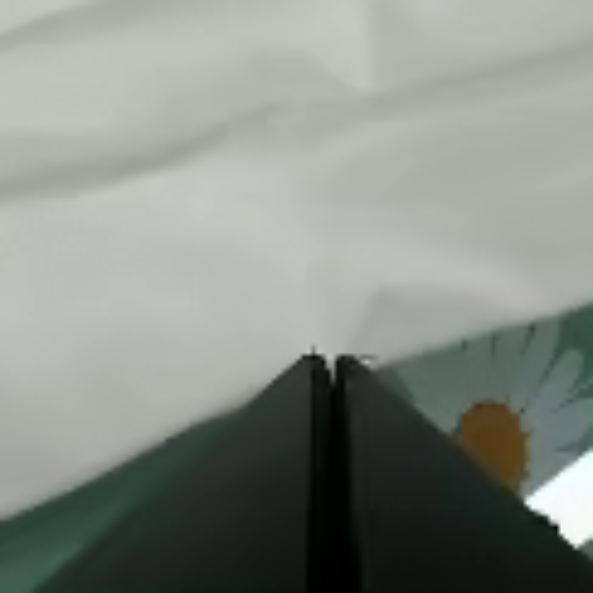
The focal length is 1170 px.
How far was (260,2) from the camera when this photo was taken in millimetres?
370

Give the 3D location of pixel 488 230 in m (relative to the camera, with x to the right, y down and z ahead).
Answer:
(0.069, -0.024, 0.418)

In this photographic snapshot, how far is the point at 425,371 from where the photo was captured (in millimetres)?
403

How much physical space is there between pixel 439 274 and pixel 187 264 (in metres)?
0.098

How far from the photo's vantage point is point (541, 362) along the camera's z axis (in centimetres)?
43.5

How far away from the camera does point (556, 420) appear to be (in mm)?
438

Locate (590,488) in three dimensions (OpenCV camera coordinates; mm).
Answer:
(112, 73, 446)

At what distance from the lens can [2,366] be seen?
1.048ft

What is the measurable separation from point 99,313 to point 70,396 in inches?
0.96

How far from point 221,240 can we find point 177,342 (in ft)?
0.113

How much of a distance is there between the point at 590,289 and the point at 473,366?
0.066 m

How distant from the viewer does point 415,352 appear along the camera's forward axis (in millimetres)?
400

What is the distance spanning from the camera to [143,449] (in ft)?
1.120

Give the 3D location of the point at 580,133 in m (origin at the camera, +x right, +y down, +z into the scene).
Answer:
(0.110, -0.063, 0.444)

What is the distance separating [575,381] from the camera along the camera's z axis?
44.4 centimetres

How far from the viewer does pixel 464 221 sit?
41.2 centimetres

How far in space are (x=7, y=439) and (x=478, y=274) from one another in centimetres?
17.7

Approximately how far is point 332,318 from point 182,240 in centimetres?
5.9
